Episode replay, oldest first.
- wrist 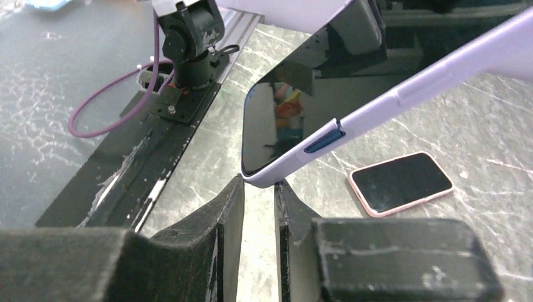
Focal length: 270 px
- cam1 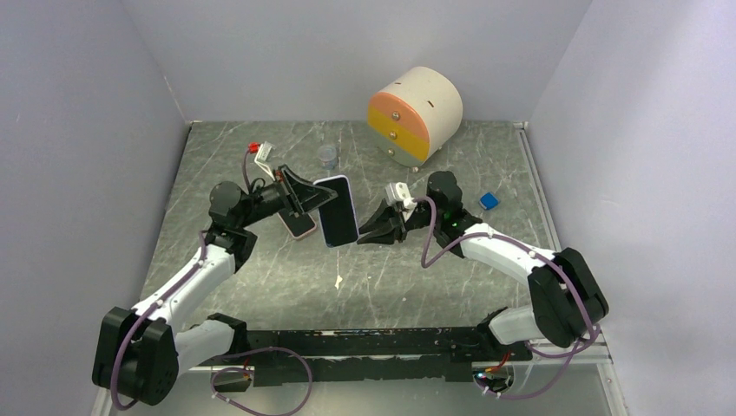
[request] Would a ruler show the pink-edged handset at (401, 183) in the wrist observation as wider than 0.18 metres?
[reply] No.
